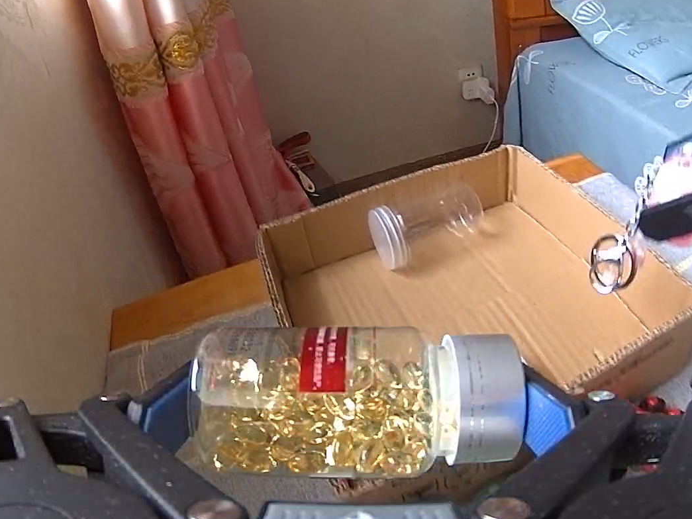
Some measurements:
Question: Width of the red label please. Use centimeters.
Answer: roughly 1.2 cm

